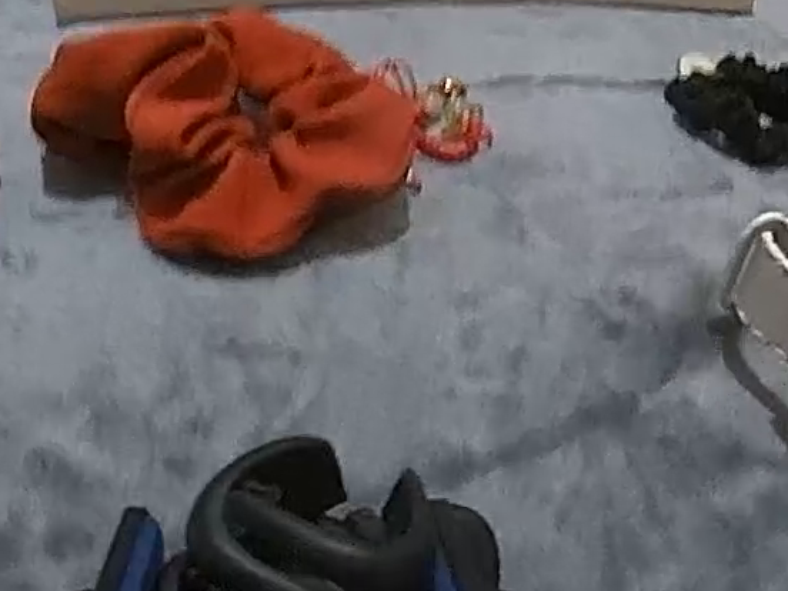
Prompt: Do you know how wide the orange scrunchie seen at 226,187 is?
Response: 6.0 cm

